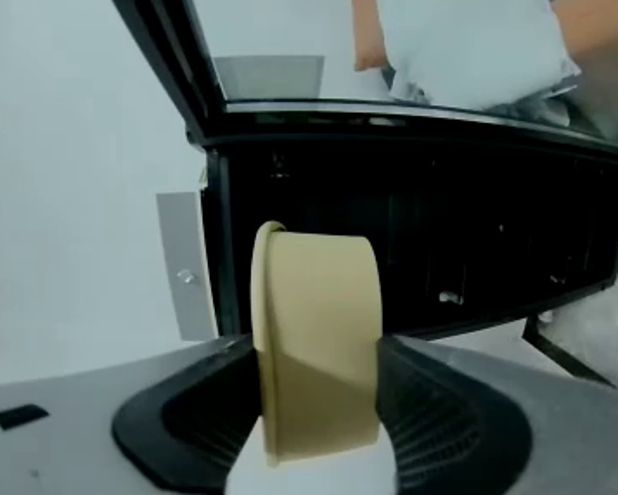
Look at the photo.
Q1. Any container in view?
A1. yep

